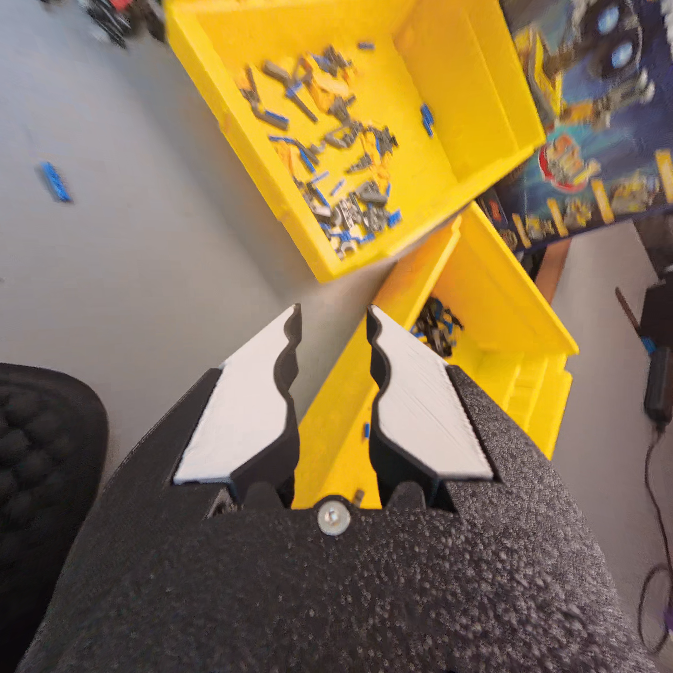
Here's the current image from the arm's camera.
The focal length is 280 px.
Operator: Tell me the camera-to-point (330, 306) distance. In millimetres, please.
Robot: 285 mm.
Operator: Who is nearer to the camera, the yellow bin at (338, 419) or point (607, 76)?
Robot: The yellow bin at (338, 419).
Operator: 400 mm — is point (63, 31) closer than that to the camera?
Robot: Yes.
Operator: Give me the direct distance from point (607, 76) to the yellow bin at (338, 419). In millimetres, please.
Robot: 384 mm.
